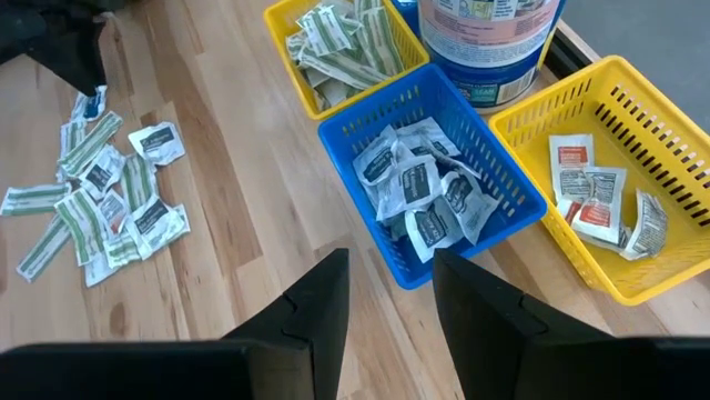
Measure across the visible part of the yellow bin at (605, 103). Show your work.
Real span ≈ 15.6 cm
Opposite edges: (569, 77), (681, 281)
Span in the image = √((681 − 569)² + (281 − 77)²) = 233 px
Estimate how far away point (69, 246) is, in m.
0.37
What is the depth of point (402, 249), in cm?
29.1
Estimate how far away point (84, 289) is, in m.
0.35
